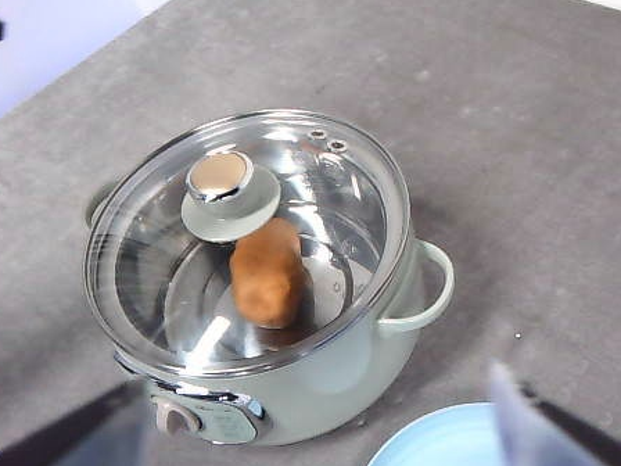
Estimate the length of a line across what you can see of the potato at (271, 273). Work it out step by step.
True size ≈ 5.6 cm
Endpoints: (230, 273), (304, 273)
Apparent size = 304 − 230 = 74 px
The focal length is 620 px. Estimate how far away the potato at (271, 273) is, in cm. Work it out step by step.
Depth = focal length × true size / apparent size = 620 × 5.6 / 74 = 46.9 cm
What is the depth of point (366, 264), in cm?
52.8
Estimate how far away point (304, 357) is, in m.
0.390
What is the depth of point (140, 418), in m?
0.125
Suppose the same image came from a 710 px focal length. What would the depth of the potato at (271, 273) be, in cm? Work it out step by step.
Depth = focal length × true size / apparent size = 710 × 5.6 / 74 = 53.7 cm
